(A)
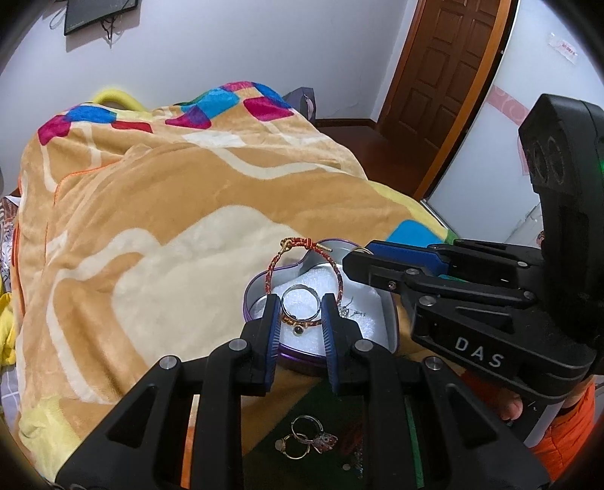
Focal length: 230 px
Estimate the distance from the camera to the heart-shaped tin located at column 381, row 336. 132mm.
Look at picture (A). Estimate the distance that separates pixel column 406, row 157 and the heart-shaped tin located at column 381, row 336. 1990mm.
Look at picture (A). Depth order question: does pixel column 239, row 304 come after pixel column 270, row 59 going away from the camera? No.
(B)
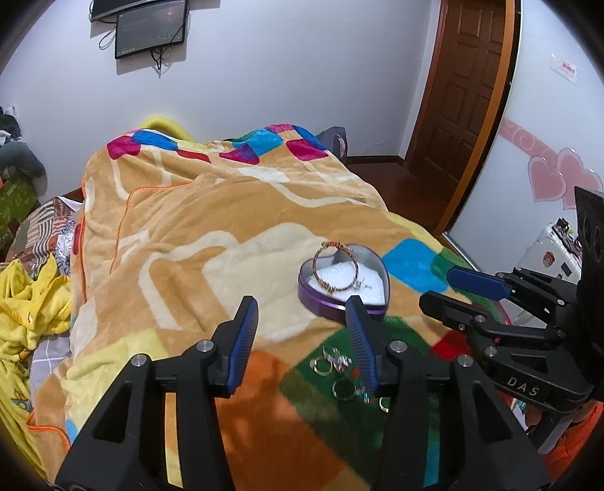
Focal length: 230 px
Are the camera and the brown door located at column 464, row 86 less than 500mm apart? No.
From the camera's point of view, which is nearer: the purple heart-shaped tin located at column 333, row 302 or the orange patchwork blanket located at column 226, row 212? The purple heart-shaped tin.
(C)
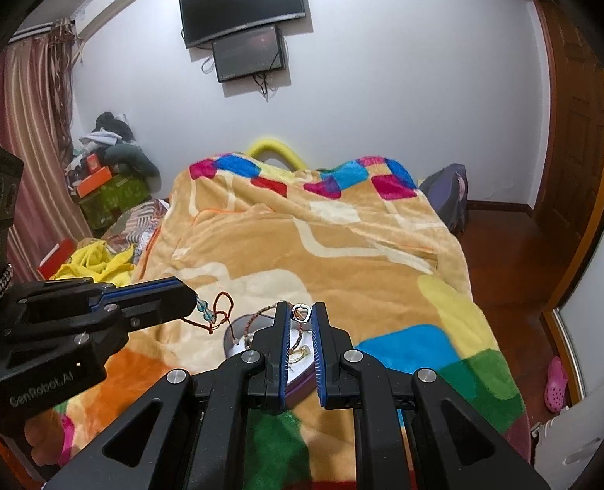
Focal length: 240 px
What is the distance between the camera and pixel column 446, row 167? 1194mm.
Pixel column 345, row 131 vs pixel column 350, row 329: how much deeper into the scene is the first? 1057mm.
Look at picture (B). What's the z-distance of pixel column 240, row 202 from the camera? 335mm.
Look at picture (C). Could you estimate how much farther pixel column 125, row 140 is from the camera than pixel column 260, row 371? 1196mm.
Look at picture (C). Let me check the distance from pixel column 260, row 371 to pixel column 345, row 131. 1439mm.
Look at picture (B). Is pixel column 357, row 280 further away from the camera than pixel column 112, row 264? No.
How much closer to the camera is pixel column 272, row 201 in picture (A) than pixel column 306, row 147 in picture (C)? 1147mm.
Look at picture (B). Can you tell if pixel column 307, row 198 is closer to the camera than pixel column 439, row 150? Yes.
